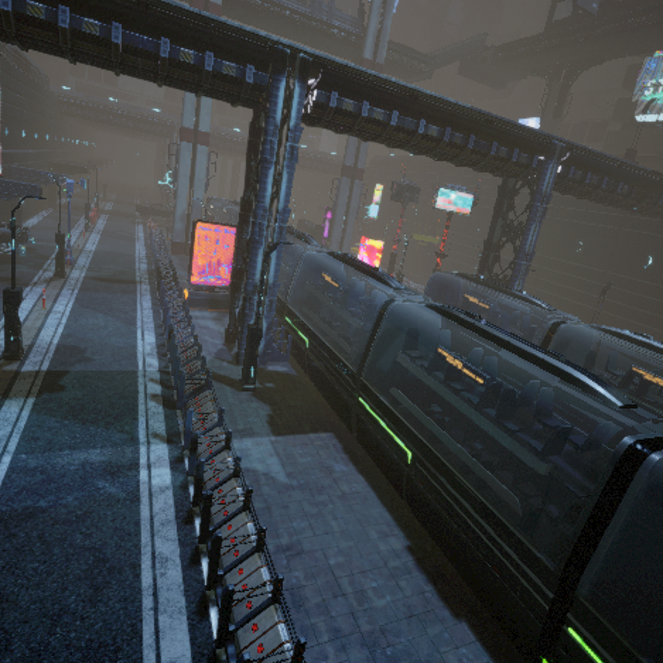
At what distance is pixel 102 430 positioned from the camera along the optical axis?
13.4 meters

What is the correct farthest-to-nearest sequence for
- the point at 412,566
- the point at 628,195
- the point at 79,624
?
the point at 628,195 > the point at 412,566 > the point at 79,624

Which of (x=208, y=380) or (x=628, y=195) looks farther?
(x=628, y=195)

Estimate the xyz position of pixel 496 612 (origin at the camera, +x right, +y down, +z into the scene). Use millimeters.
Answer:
(3392, 5717, 9037)

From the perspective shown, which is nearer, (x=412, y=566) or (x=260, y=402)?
(x=412, y=566)

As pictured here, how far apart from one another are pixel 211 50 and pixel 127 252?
25133mm

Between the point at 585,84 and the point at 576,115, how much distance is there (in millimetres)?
3439

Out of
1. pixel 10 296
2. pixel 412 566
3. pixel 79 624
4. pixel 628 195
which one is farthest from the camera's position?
pixel 628 195

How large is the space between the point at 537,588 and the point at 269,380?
12432 mm

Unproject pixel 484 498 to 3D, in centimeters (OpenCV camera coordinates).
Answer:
(322, 348, 928)

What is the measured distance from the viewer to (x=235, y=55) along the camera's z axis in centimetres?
1542

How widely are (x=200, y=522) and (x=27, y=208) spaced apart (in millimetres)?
43155

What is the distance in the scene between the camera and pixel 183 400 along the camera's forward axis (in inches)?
590

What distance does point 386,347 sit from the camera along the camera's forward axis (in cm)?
1418

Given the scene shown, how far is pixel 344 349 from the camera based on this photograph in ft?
57.2

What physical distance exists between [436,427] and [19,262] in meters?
28.5

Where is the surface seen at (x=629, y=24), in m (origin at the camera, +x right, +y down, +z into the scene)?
(22.20, -22.80, 31.71)

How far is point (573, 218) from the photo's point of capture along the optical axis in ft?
114

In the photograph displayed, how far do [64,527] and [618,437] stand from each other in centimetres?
1514

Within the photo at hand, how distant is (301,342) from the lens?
19.7m

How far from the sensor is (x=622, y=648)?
255 inches

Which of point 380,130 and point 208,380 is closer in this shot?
point 208,380

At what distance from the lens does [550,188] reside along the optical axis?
72.7 feet
